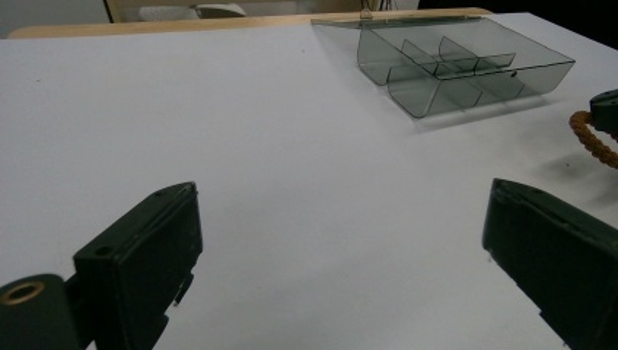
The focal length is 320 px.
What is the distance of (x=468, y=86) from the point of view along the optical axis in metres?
0.274

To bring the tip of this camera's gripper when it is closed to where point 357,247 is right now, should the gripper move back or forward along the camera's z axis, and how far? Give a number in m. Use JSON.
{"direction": "forward", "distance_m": 0.071}

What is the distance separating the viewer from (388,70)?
30.6 cm

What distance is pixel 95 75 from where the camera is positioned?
28.8 cm

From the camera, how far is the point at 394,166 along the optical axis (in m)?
0.238

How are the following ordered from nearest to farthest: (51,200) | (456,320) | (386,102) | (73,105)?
(456,320) < (51,200) < (73,105) < (386,102)

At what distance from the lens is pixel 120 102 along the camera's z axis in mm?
261

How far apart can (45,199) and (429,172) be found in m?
0.253

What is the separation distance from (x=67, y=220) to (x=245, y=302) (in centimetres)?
11.4

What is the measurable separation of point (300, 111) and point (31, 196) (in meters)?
0.196

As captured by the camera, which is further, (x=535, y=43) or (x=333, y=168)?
(x=535, y=43)

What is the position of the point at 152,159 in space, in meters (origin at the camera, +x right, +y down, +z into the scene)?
(-0.109, -0.011, 0.219)

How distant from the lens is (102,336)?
5.9 centimetres

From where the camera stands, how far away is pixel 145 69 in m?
0.304

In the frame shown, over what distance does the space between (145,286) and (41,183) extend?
0.615 feet

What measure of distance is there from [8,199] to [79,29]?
0.994ft

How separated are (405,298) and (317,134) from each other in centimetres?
14.1

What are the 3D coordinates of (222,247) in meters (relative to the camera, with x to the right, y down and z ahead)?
(-0.048, 0.040, 0.176)

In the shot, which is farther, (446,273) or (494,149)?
(494,149)

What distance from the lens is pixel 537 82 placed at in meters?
0.315

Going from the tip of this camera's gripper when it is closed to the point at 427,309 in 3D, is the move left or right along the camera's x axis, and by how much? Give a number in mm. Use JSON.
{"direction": "right", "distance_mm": 51}

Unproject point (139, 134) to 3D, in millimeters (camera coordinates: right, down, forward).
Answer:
(-127, -30, 236)

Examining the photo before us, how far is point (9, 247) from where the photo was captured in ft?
0.535

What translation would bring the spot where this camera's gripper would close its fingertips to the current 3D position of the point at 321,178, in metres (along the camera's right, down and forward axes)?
(-0.001, -0.005, 0.109)

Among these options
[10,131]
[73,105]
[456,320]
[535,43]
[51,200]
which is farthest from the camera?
[535,43]

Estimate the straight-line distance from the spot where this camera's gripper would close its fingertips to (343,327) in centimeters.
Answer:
7.6

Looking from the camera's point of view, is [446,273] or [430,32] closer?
[446,273]
